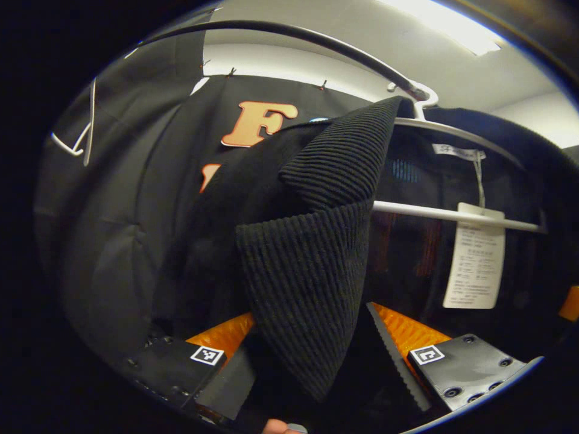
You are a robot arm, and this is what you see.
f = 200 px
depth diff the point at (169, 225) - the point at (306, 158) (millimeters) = 608
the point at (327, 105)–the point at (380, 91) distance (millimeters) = 1198
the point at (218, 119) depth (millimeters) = 750
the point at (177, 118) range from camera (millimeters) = 716
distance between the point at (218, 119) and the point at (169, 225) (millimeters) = 573
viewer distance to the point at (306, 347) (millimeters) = 69
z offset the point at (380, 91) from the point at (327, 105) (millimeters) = 564
